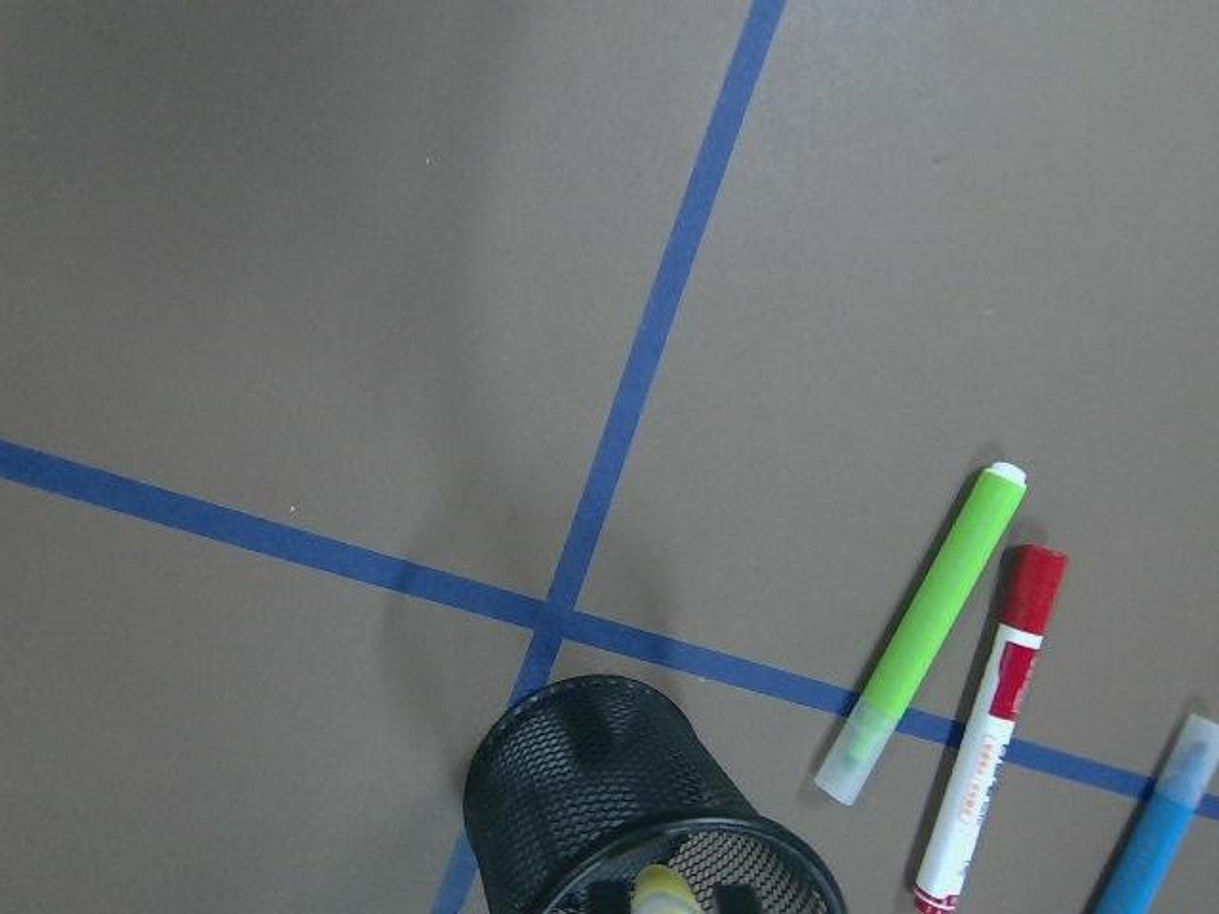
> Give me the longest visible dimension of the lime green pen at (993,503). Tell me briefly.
Tip to tip, the lime green pen at (993,503) measures about 13.4 cm.
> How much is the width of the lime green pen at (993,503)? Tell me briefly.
The lime green pen at (993,503) is approximately 1.6 cm in width.
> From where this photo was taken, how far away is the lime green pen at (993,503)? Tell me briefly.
The lime green pen at (993,503) lies at roughly 31.0 cm from the camera.
